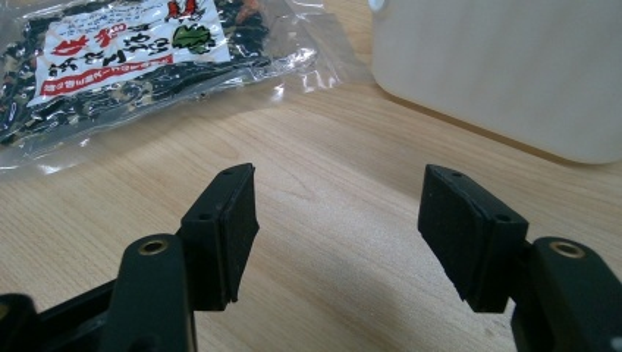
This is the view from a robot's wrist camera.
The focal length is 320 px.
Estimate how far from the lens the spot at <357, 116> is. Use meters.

0.182 meters.

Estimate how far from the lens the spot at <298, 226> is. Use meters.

0.146 meters.

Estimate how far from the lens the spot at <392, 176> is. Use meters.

0.158 meters.

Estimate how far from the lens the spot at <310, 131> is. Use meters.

0.177 meters.

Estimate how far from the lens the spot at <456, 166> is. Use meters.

0.160 meters.

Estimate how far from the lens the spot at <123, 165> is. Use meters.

0.172 meters.

